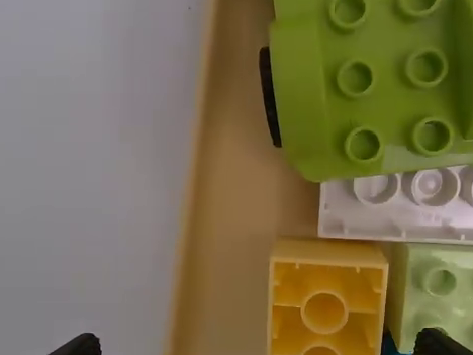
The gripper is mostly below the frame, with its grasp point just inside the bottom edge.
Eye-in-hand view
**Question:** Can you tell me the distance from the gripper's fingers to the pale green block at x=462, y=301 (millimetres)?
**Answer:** ~65 millimetres

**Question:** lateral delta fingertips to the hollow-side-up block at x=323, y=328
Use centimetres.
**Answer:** 2.0 centimetres to the right

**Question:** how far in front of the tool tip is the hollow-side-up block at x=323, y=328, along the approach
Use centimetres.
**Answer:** ~2.0 centimetres

